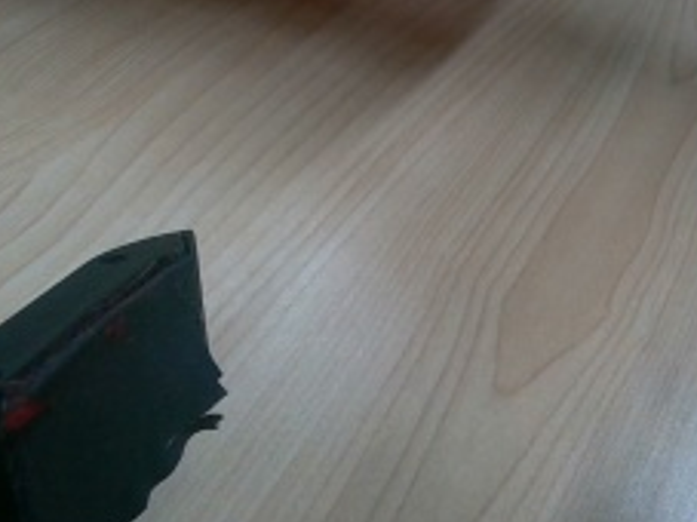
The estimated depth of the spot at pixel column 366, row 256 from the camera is 6.4 inches.
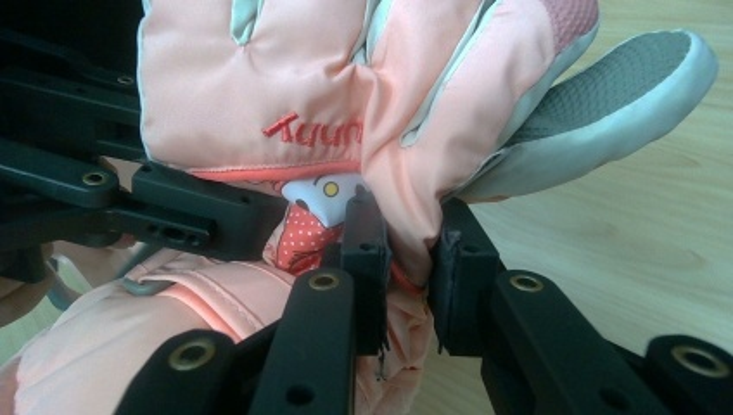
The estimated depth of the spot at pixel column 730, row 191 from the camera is 8.4 inches.
